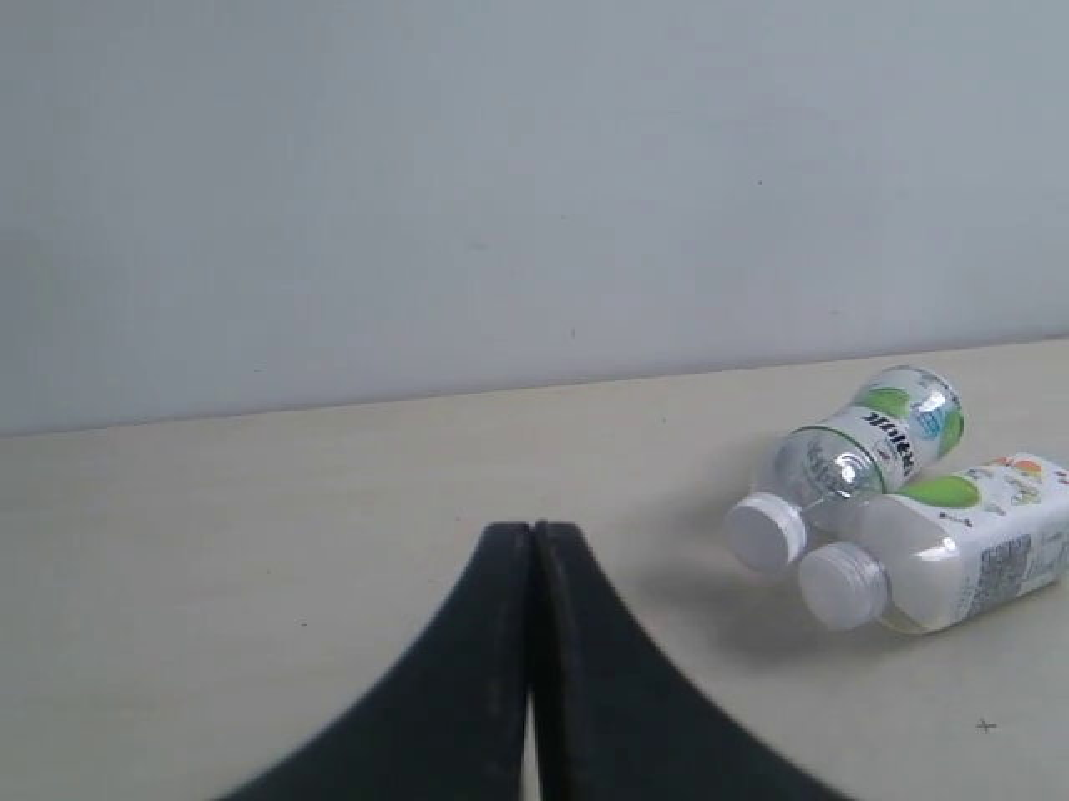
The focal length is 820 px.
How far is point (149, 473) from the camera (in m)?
0.59
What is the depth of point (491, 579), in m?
0.10
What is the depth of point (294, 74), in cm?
57.2
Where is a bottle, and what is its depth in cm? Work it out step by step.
Pixel: (904, 421)
Endpoints: (812, 426), (864, 499)
Size in pixels = √((864 - 812)² + (499 - 426)²) = 90 px
Physical size ≈ 5.2 cm
Depth = focal length · physical size / size in pixels = 820 · 5.2 / 90 = 47.4 cm
